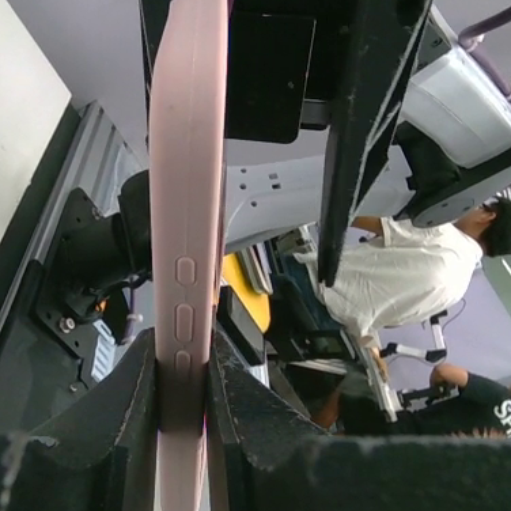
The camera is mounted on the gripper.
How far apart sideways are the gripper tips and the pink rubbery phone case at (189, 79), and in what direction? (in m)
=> Right 0.002 meters.
